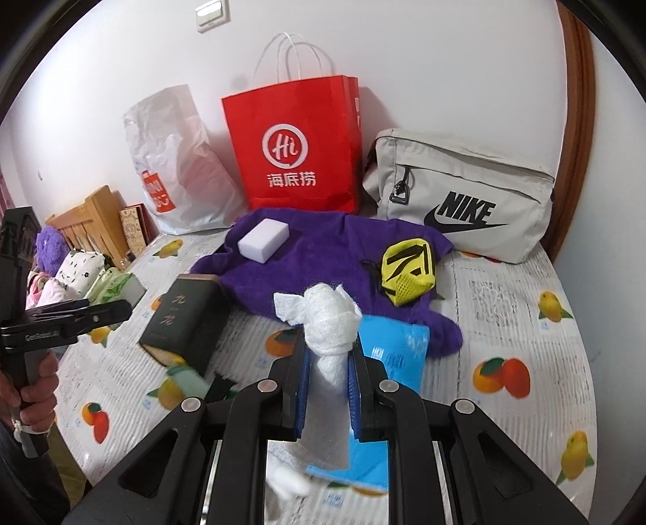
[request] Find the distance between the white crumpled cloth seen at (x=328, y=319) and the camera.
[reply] The white crumpled cloth seen at (x=328, y=319) sits about 9.8 cm away.
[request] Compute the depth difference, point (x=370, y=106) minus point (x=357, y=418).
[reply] by 34.0 cm
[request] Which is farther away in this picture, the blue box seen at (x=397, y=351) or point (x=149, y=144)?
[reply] Point (x=149, y=144) is further away.
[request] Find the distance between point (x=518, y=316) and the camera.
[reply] Around 27.3 cm.
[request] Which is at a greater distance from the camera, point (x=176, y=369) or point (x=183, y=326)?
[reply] It would be point (x=183, y=326).
